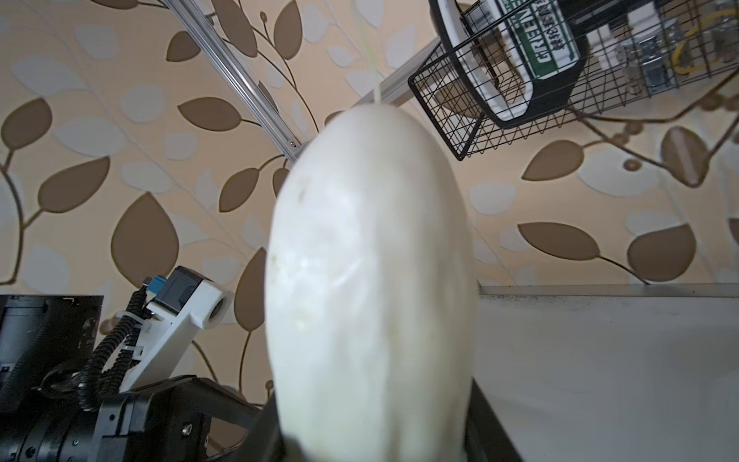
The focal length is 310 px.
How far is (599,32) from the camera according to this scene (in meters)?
0.19

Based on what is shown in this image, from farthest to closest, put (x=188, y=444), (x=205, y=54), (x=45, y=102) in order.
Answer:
(x=205, y=54)
(x=45, y=102)
(x=188, y=444)

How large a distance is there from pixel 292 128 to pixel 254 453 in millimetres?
694

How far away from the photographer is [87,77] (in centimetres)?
51.8

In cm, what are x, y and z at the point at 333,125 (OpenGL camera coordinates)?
(-0.8, 2.4, -7.2)

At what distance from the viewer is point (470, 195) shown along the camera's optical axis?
533mm

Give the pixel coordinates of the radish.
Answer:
(369, 297)

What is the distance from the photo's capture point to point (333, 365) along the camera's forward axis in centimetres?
6.5

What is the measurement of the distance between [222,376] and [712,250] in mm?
761

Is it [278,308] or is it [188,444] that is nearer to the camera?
[278,308]

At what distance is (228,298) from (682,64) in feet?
1.16

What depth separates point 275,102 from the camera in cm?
66.8

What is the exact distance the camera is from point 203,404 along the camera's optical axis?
0.23 m

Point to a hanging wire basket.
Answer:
[541, 97]

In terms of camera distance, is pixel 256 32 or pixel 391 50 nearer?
pixel 391 50

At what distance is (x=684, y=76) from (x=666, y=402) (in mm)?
334

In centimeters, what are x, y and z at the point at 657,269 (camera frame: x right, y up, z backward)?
(40.4, -4.9, -43.3)

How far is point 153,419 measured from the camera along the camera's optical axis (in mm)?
211

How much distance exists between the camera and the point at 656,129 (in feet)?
1.08
